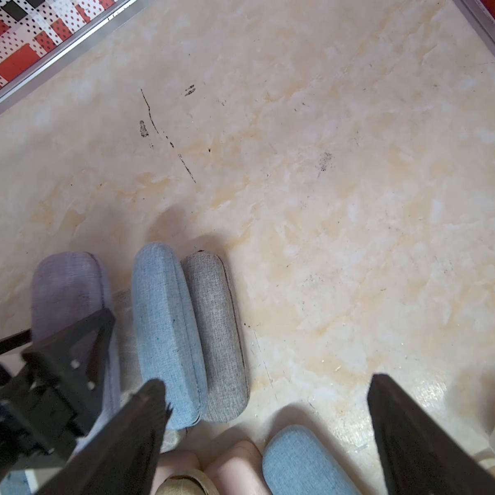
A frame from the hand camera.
Operator: How far forward must the end effector still travel before its fingertips come level with the grey rounded fabric case at (203, 267)?
Robot: About 189 mm
Operator: The grey rounded fabric case at (203, 267): left or right of the hand?
Robot: Left
